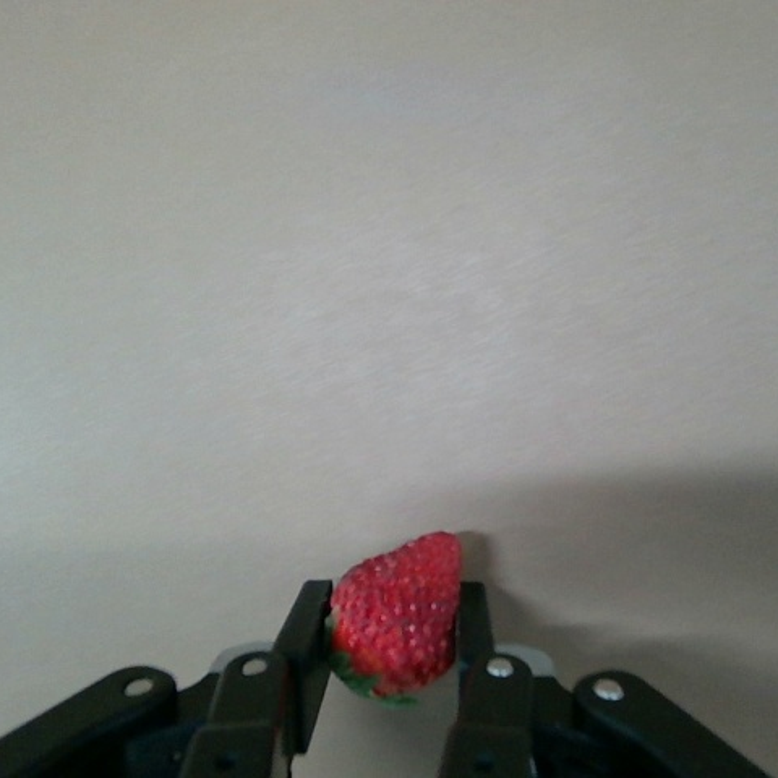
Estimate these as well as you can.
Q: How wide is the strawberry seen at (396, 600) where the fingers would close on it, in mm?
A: 26 mm
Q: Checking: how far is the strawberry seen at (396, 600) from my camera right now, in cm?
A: 13.2 cm
